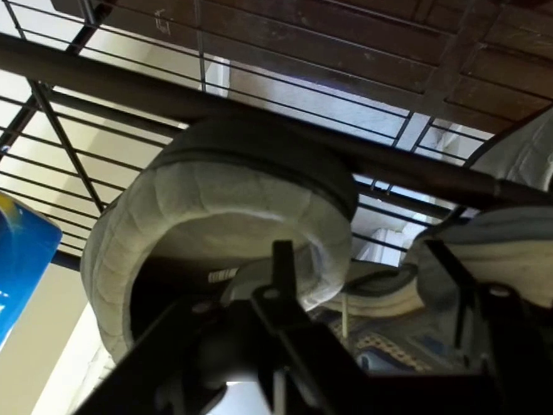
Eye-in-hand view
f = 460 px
The depth of point (270, 316) is 0.113 meters.
The z-distance from the camera to point (106, 78) is 0.177 meters.
The distance between the camera and point (320, 225) comes out to 0.162 meters.
Of the two, point (444, 302) and point (323, 397), the one nearest the camera is point (323, 397).
When point (489, 375) and point (523, 270) are compared by camera distance, the farther is point (523, 270).
The Euclidean distance from point (523, 270) to point (270, 316) measures 0.089 meters.
